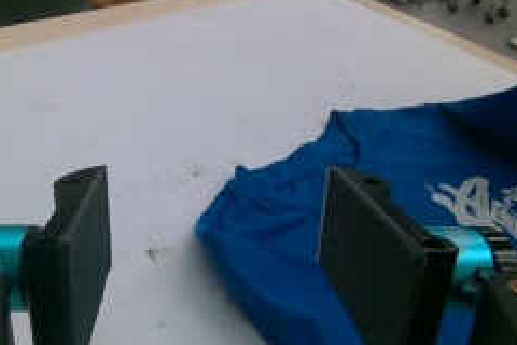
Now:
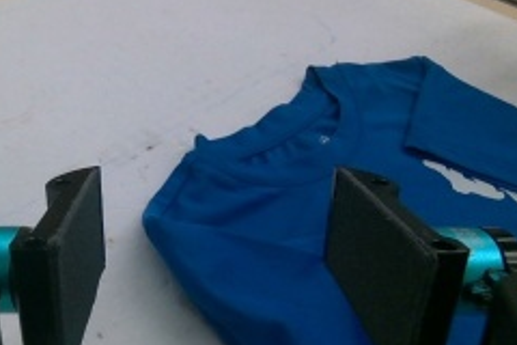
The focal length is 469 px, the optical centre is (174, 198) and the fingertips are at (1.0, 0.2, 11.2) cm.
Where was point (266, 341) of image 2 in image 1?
[299, 334]
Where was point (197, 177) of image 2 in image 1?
[238, 201]
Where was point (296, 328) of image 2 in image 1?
[323, 323]
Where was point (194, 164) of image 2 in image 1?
[236, 190]
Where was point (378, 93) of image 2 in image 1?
[393, 136]
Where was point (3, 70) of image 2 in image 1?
[69, 102]
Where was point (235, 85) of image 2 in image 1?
[268, 124]
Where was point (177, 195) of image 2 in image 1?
[222, 214]
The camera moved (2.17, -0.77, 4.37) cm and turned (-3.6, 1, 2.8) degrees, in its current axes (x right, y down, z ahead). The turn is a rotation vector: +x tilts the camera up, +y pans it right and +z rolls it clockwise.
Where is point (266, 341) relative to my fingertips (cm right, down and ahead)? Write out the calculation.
Same point in image 1: (299, 334)
Lens distortion: small
Corrected for the turn = (299, 334) rotated by (3.6, -1, -2.8) degrees = (294, 296)
Parallax in y = 296 - 341 = -45 px
Pixels from centre = 296 - 198 = 98 px
Depth = (focal length * move down - pixels from centre * move ahead) / parallax = (469 * (-0.77) - 98 * 4.37) / (-45) = (-361.13 - 428.26) / (-45) = -789.39 / (-45) = 17.5 cm
Right of the camera = (x - centre x) * depth / focal length = (266 - 174) * 17.5 / 469 = 3.4 cm
Down from the camera = (y - centre y) * depth / focal length = (341 - 198) * 17.5 / 469 = 5.3 cm
Offset = (right, down, depth) - fingertips = (3.4, 5.3, 17.5) - (1.0, 0.2, 11.2) = (2.4, 5.1, 6.3) cm
Would the fingertips close on that exact spot? no
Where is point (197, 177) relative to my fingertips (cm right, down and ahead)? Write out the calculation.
Same point in image 1: (238, 201)
Lens distortion: small
Corrected for the turn = (238, 201) rotated by (3.6, -1, -2.8) degrees = (229, 169)
Parallax in x = 229 - 197 = 32 px
Pixels from centre = 229 - 174 = 55 px
Depth = (focal length * move right - pixels from centre * move ahead) / parallax = (469 * 2.17 - 55 * 4.37) / 32 = (1017.73 - 240.35) / 32 = 777.38 / 32 = 24.3 cm
Right of the camera = (x - centre x) * depth / focal length = (197 - 174) * 24.3 / 469 = 1.2 cm
Down from the camera = (y - centre y) * depth / focal length = (177 - 198) * 24.3 / 469 = -1.1 cm
Offset = (right, down, depth) - fingertips = (1.2, -1.1, 24.3) - (1.0, 0.2, 11.2) = (0.2, -1.3, 13.1) cm
Would the fingertips close on that exact spot? no
